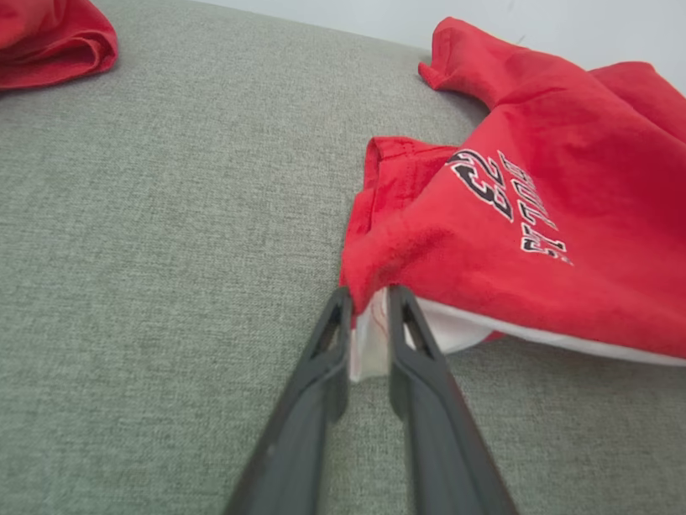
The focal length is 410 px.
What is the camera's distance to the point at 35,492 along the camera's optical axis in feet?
0.334

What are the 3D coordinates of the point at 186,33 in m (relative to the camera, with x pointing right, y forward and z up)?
(-0.106, 0.279, 0.152)

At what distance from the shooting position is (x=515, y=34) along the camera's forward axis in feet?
1.762

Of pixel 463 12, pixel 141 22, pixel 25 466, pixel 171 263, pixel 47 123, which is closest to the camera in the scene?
pixel 25 466

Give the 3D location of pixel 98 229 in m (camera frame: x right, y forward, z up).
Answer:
(-0.089, 0.151, 0.010)

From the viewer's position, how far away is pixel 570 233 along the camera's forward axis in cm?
17.2

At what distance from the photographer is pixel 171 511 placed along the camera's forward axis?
0.105 m

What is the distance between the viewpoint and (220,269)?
14.8 cm

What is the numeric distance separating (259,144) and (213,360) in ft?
0.360

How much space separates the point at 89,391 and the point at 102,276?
0.039 meters

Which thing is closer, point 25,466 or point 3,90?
point 25,466

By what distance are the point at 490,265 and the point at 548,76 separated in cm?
14.4

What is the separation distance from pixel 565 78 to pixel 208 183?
0.591 feet

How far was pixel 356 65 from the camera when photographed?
0.286m

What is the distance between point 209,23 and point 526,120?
238 mm

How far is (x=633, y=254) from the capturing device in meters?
0.164

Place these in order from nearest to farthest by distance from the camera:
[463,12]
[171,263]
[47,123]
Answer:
[171,263] → [47,123] → [463,12]

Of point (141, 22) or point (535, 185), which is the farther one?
point (141, 22)

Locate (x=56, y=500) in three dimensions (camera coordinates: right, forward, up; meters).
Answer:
(-0.072, 0.102, -0.061)

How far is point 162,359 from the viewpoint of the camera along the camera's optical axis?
0.417 ft

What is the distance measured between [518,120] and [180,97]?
6.81 inches

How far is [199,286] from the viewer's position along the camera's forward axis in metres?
0.143
